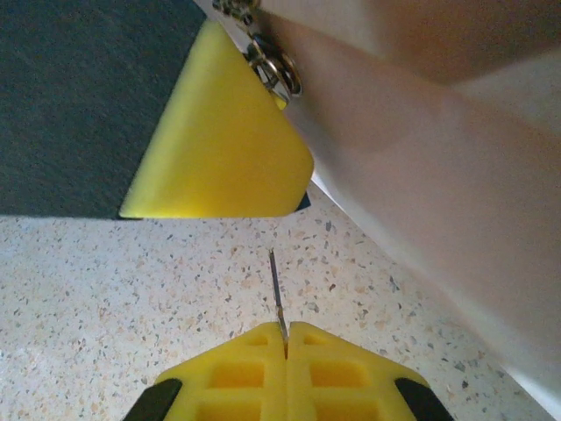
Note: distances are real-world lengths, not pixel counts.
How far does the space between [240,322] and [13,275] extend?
0.20 m

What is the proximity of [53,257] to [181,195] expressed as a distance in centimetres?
23.4

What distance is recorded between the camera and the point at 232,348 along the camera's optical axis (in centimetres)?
7.6

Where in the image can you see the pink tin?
(421, 175)

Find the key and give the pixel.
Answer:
(276, 290)

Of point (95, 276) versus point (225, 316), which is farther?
point (95, 276)

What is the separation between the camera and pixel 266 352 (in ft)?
0.24

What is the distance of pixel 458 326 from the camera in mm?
126

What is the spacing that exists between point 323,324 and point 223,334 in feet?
0.16

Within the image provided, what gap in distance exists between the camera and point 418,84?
47 mm

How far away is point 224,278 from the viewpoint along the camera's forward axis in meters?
0.18

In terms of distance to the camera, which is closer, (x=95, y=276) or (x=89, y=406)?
(x=89, y=406)

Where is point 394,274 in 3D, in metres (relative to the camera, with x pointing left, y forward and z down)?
(-0.047, 0.143, 0.025)

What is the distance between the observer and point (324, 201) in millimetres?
172

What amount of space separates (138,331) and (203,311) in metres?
0.04

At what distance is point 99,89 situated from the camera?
2.13 inches

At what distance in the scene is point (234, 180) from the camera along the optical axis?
0.07 metres

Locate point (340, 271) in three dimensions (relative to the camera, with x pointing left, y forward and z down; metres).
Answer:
(-0.026, 0.153, 0.026)

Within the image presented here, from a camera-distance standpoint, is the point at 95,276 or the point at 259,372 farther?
the point at 95,276
